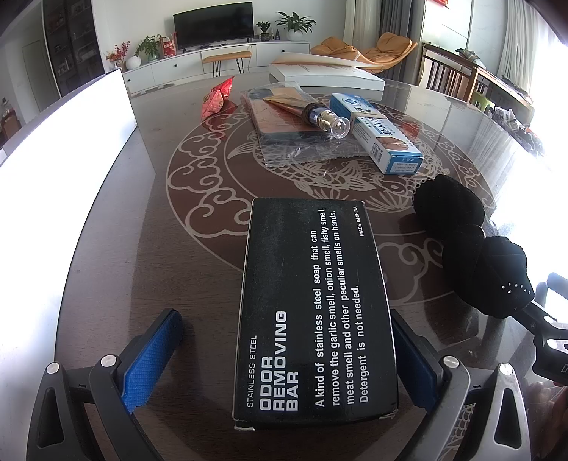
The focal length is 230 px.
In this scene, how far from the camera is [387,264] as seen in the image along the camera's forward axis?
0.135 metres

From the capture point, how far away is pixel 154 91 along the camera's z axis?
203.1cm

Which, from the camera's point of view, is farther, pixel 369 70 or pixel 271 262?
pixel 369 70

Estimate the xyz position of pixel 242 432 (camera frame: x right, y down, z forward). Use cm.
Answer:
(-1.8, 9.2, 7.6)

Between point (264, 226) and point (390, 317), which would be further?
point (264, 226)

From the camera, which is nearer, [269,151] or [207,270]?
[207,270]

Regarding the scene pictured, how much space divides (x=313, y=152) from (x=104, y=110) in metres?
0.241

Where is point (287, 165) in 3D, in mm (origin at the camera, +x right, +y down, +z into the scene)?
(3, -56, 196)

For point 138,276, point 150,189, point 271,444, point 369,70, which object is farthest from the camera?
point 369,70

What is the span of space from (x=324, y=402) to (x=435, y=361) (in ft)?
0.141

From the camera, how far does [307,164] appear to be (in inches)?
7.76

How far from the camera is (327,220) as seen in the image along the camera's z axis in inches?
4.31

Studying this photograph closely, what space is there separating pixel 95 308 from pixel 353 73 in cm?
52.1

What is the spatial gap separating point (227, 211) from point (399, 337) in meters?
0.132

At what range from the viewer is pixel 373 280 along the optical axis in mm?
90

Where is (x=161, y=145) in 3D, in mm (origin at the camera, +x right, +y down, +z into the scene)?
(-139, -100, 229)

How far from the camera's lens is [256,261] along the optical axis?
0.095m

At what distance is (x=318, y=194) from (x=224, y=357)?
0.127 m

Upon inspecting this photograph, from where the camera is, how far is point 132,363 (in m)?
0.060

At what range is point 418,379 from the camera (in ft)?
0.208

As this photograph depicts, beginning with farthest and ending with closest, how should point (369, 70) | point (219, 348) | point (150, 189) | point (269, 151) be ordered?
point (369, 70), point (269, 151), point (150, 189), point (219, 348)

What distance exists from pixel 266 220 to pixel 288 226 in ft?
0.035

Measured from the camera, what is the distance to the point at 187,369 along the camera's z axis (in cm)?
9.4
